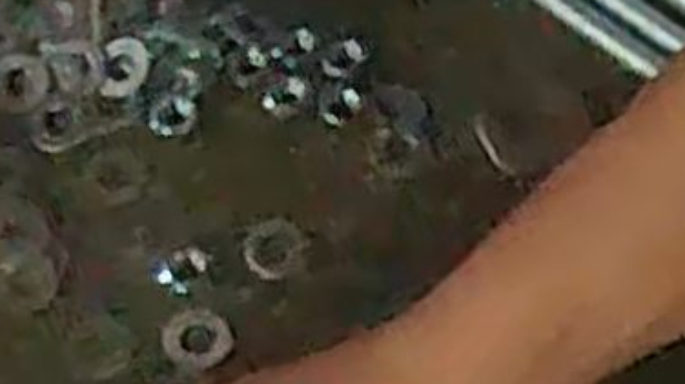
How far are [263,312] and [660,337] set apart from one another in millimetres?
196

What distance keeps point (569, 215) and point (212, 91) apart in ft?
0.75

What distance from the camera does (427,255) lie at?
56.4 centimetres

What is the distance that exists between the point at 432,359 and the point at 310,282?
175mm

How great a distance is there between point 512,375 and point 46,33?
0.957 ft

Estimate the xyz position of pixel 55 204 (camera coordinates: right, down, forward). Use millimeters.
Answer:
(-111, 5, 557)

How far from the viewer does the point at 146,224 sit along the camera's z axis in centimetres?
55.5

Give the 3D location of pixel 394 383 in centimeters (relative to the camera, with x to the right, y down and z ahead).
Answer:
(1.4, 5.1, 38.4)

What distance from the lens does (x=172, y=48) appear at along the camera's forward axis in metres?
0.59

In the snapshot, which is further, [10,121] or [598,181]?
[10,121]

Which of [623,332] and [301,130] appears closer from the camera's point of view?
[623,332]

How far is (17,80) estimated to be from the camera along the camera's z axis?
584 millimetres

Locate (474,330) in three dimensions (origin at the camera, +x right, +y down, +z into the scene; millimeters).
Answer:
(35, 37, 384)

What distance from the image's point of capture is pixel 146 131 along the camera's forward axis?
1.883ft

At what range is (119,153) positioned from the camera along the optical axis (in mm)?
571

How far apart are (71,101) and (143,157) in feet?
0.13

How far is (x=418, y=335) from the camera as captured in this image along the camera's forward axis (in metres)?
0.39

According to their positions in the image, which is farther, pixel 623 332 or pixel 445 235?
pixel 445 235

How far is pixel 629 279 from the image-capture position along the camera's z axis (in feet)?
1.25

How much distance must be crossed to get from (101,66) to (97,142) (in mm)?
35

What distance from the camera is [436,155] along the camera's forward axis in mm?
580
